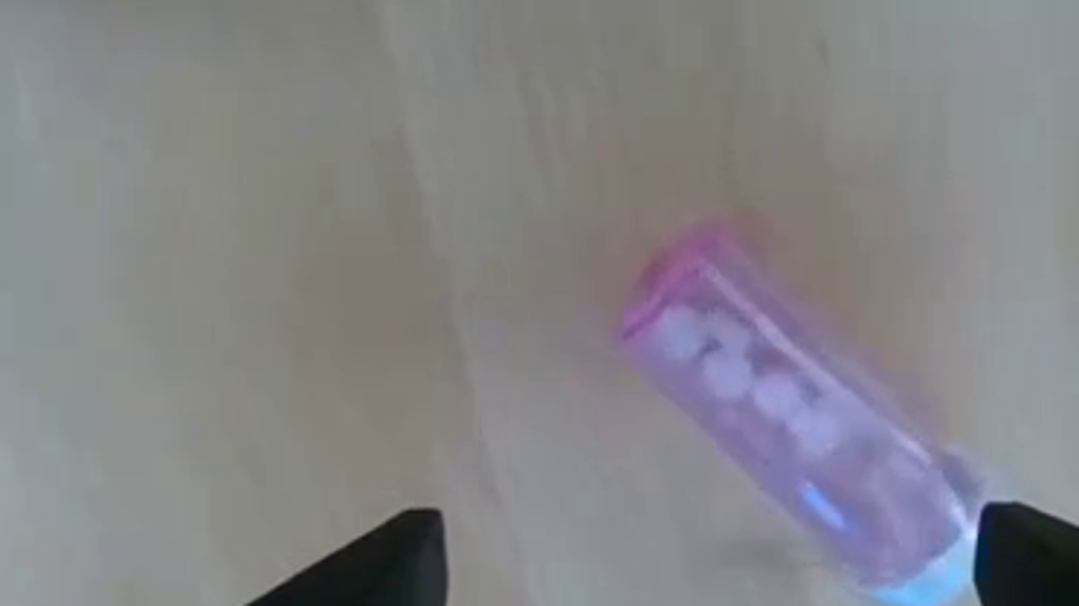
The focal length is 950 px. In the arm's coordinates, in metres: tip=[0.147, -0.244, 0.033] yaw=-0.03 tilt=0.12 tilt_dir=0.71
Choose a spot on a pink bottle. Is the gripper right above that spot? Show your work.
Pink bottle: at (807, 436)
Spot straight below the gripper: (657, 437)
Offset right in the picture ≈ 0.025 m
Offset up in the picture ≈ 0.001 m
Picture right, in the arm's axes = (cos(yaw), sin(yaw)) = (cos(-0.03), sin(-0.03)) = (1.000, -0.030)
Picture up, in the arm's axes = (-sin(yaw), cos(yaw)) = (0.030, 1.000)
Move = offset right × picture right + offset up × picture up = 0.025 × (1.000, -0.030) + 0.001 × (0.030, 1.000) = (0.025, 0.000) m
Goal = tip + move = (0.147, -0.244) + (0.025, 0.000) = (0.172, -0.244) m
Length of the move = √(0.025² + 0.000²) = 0.025 m
Lined up (within 0.02 m)? 0.025 ≥ 0.02, so no
